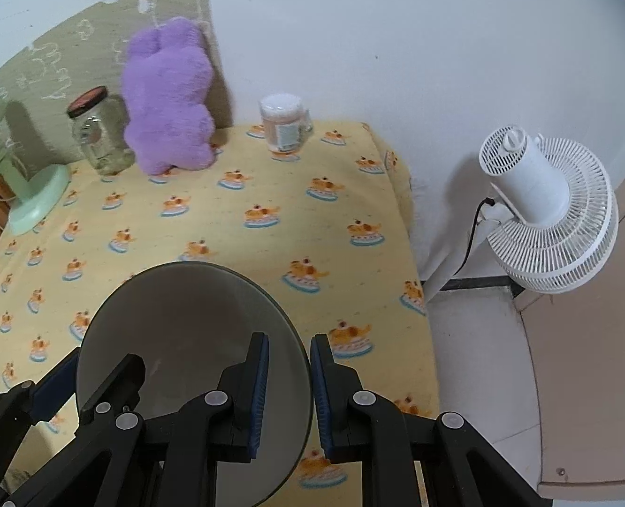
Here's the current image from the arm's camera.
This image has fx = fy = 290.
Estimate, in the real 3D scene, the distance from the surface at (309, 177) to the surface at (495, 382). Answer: About 105.1 cm
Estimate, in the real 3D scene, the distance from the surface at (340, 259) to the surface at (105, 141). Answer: About 37.5 cm
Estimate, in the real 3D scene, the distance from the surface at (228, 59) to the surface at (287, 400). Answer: About 43.0 cm
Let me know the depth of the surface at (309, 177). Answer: About 35.5 cm
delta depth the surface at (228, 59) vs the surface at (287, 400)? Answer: About 22.6 cm
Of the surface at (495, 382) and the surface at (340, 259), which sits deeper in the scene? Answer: The surface at (495, 382)
